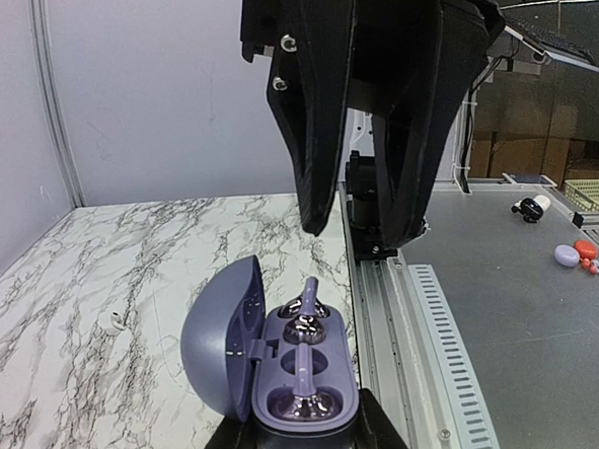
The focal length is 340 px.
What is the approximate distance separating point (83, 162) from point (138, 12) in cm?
42.5

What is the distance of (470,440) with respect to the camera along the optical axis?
9.81 inches

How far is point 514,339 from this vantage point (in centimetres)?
34.8

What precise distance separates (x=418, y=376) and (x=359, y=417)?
0.976 ft

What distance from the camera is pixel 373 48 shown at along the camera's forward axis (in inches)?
4.62

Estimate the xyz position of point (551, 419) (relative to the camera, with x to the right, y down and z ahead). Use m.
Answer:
(0.258, 0.199, 0.244)

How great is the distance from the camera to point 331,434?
6.6cm

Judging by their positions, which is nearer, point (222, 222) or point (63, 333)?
point (63, 333)

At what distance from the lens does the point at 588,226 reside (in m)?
0.546

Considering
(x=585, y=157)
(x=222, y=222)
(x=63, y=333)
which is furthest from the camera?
(x=585, y=157)

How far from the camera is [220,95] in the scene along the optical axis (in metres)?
0.710

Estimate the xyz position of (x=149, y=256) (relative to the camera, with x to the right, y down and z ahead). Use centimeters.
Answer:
(-26.4, 5.7, 56.2)

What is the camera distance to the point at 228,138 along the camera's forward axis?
75.4 cm

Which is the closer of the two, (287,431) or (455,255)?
(287,431)

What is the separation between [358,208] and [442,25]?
0.477m

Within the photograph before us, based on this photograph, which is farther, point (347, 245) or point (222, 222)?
point (222, 222)

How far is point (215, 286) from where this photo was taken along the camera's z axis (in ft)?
0.303

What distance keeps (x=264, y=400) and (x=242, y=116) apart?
72.4cm

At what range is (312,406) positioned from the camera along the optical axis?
0.073 metres

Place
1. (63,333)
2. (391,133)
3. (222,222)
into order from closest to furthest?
(391,133) < (63,333) < (222,222)

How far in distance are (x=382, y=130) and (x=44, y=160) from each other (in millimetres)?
914

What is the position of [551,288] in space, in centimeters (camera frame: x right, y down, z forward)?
(38.0, 9.6, 41.3)

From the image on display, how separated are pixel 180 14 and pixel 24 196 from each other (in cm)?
56.0
